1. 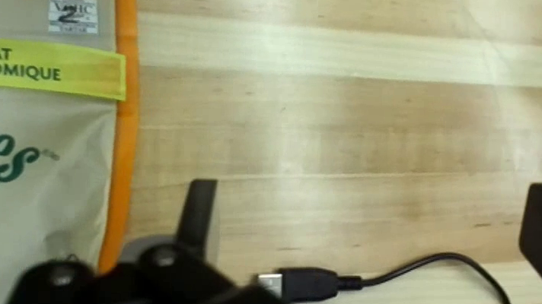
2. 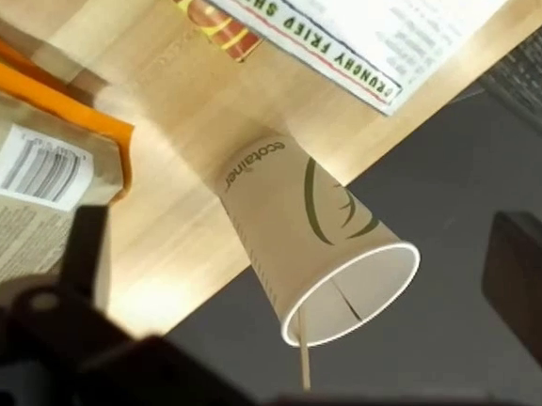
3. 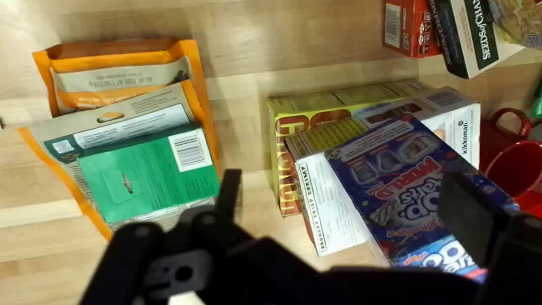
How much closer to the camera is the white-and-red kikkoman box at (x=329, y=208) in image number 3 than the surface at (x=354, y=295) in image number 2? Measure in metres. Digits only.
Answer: 0.066
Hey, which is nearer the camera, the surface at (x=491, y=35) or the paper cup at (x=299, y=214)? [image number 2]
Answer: paper cup at (x=299, y=214)
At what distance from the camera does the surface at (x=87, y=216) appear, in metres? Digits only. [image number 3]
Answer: 0.459
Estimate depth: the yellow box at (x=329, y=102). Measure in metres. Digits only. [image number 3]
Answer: 0.414
